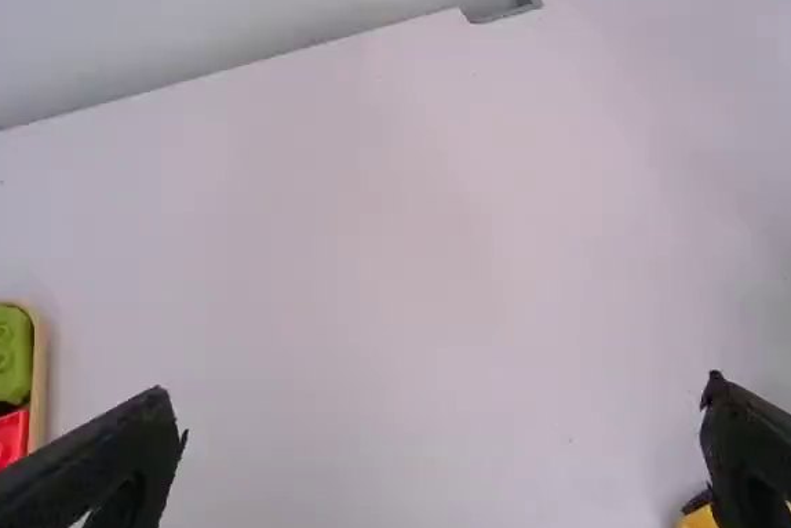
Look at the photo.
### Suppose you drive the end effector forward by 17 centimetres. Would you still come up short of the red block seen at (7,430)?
No

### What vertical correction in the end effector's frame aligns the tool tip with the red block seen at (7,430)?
Down: 13.1 centimetres

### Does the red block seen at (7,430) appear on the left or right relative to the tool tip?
Left

